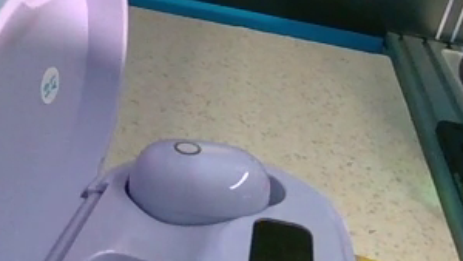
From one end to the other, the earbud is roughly 0.8 inches.
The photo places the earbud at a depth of 3.4 inches.
